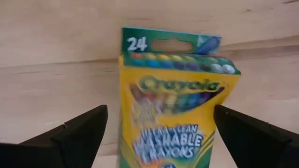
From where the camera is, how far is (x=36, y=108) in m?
0.135

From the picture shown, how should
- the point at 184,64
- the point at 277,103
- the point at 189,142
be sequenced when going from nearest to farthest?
the point at 184,64
the point at 189,142
the point at 277,103

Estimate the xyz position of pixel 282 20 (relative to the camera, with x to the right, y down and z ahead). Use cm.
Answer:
(10.6, -5.1, 11.8)

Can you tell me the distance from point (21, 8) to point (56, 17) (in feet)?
0.075

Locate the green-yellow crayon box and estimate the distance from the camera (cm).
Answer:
(175, 112), 10.7 cm

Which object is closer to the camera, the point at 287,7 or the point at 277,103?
the point at 287,7

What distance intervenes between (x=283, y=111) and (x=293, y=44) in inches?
2.55

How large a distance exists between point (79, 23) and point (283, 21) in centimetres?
15.9

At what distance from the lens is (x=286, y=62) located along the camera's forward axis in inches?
5.11

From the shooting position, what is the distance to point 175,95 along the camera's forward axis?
0.102 m

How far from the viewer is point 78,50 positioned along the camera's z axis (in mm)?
119

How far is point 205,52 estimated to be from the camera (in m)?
0.123

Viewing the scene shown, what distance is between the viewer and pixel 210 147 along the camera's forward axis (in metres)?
0.123

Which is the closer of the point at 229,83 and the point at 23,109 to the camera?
the point at 229,83

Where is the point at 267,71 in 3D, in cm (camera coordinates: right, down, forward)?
(10.5, -1.2, 13.2)

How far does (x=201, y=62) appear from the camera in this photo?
4.04 inches

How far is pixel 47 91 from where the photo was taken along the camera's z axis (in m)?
0.130

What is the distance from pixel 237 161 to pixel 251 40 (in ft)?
0.310
